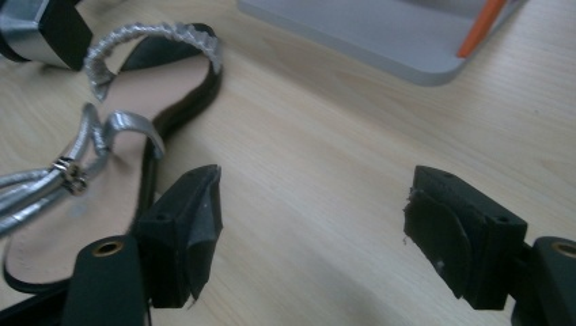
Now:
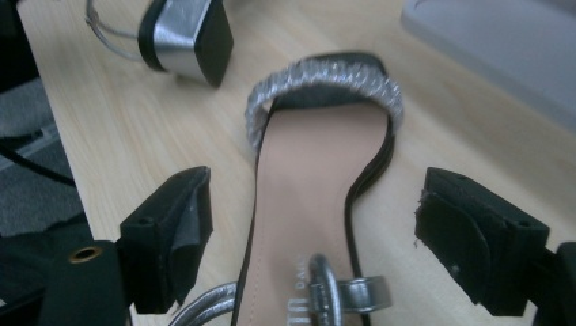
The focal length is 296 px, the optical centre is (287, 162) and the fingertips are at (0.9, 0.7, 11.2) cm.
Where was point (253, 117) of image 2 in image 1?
[92, 71]
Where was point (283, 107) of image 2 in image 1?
[128, 69]
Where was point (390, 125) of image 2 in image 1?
[211, 66]
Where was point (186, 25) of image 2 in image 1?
[29, 10]
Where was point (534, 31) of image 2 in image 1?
out of view
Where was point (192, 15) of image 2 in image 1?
[34, 3]
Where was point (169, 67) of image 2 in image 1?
[26, 55]
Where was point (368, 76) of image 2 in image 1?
[178, 25]
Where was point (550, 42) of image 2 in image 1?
out of view
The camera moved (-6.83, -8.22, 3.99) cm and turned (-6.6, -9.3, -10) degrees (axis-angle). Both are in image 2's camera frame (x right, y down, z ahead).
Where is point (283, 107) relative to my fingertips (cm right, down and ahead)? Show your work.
Match in image 1: (128, 69)
Lens distortion: small
Without the rotation = (128, 69) rotated by (6.6, 9.3, 10) degrees = (200, 16)
Disparity in y = 16 - 107 = -91 px
Pixels from centre = 16 - 162 = -146 px
Depth = (focal length * move down - pixels from centre * move ahead) / disparity = (296 * (-8.22) - (-146) * 3.99) / (-91) = (-2433.12 - (-582.54)) / (-91) = -1850.58 / (-91) = 20.3 cm
Right of the camera = (x - centre x) * depth / focal length = (283 - 287) * 20.3 / 296 = -0.3 cm
Down from the camera = (y - centre y) * depth / focal length = (107 - 162) * 20.3 / 296 = -3.8 cm
Offset = (right, down, depth) - fingertips = (-0.3, -3.8, 20.3) - (0.9, 0.7, 11.2) = (-1.2, -4.5, 9.1) cm
Is that point where the fingertips would close? no
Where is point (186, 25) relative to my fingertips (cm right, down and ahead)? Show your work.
Match in image 1: (29, 10)
Lens distortion: small
Without the rotation = (29, 10) rotated by (6.6, 9.3, 10) degrees = (119, -53)
Disparity in y = -53 - 25 = -78 px
Pixels from centre = -53 - 162 = -215 px
Depth = (focal length * move down - pixels from centre * move ahead) / disparity = (296 * (-8.22) - (-215) * 3.99) / (-78) = (-2433.12 - (-857.85)) / (-78) = -1575.27 / (-78) = 20.2 cm
Right of the camera = (x - centre x) * depth / focal length = (186 - 287) * 20.2 / 296 = -6.9 cm
Down from the camera = (y - centre y) * depth / focal length = (25 - 162) * 20.2 / 296 = -9.3 cm
Offset = (right, down, depth) - fingertips = (-6.9, -9.3, 20.2) - (0.9, 0.7, 11.2) = (-7.8, -10.0, 9.0) cm
Is that point where the fingertips would close? no
